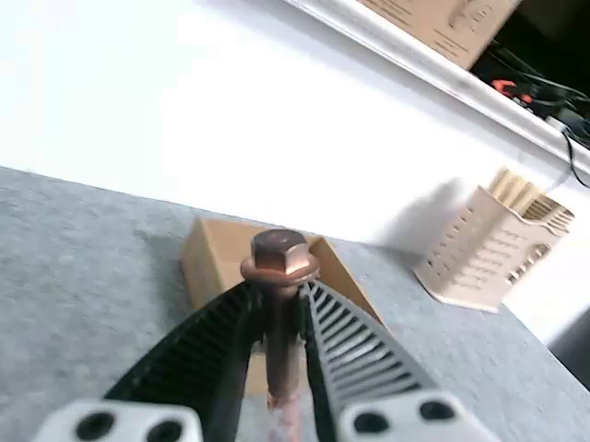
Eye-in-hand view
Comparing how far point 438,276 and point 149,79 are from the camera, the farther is point 438,276.
